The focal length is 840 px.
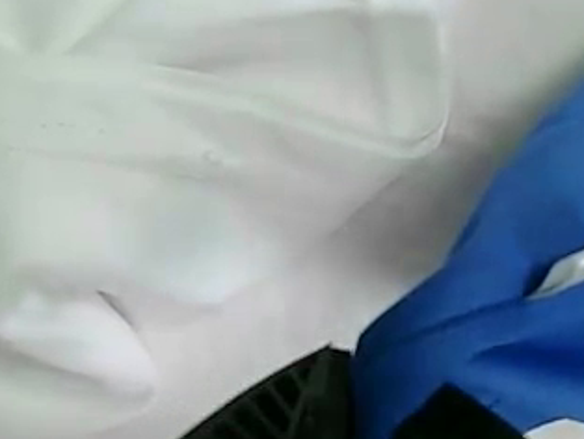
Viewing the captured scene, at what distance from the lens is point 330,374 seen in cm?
12.8

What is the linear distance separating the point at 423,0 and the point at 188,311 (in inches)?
4.16

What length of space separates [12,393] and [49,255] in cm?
4.9

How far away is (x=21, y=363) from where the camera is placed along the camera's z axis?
0.773 feet

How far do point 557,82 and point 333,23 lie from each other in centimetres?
6.1

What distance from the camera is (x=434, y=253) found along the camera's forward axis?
233mm

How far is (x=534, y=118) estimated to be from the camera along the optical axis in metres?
0.220

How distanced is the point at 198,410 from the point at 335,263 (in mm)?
62

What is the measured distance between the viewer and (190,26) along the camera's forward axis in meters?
0.223

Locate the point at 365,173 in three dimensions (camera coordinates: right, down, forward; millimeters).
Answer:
(20, -12, 229)

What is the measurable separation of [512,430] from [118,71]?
0.142m

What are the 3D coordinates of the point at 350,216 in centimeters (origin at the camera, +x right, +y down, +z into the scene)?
(1.6, -0.1, 23.5)

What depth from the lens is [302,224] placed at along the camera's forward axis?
23.6 centimetres

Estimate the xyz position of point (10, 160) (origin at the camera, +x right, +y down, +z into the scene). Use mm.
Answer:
(-66, -14, 210)

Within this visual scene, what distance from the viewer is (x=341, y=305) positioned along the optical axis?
0.241m

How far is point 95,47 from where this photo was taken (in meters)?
0.225

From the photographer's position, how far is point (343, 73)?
0.223 meters

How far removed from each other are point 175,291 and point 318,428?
11.3 centimetres
